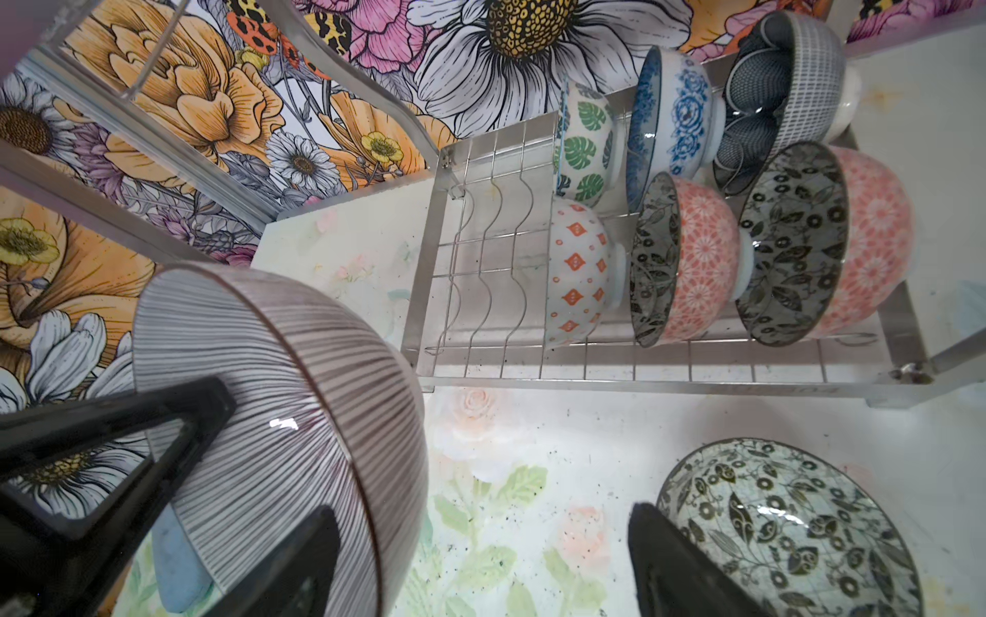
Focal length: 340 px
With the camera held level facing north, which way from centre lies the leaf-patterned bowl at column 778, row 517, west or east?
East.
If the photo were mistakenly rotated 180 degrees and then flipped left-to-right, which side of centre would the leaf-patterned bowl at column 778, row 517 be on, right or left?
Right.
